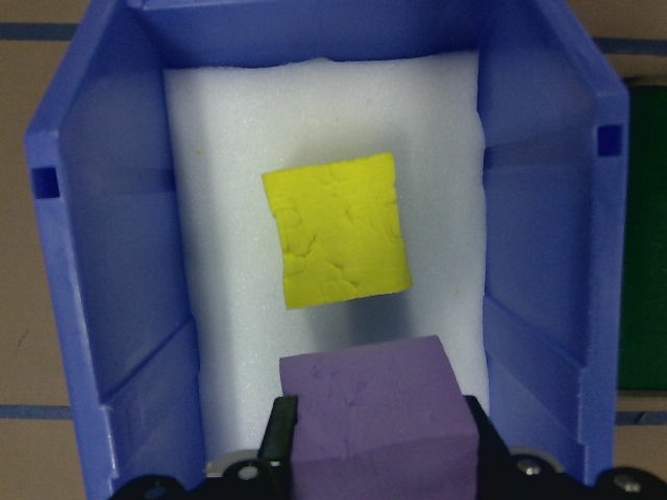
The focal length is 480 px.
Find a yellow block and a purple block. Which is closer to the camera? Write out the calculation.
Yellow block: at (337, 229), depth ≈ 21.2 cm
Purple block: at (374, 416), depth ≈ 14.0 cm
Comparison: 14.0 < 21.2
Closer: purple block
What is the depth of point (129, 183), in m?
0.21
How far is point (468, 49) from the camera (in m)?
0.26
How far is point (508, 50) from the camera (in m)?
0.22
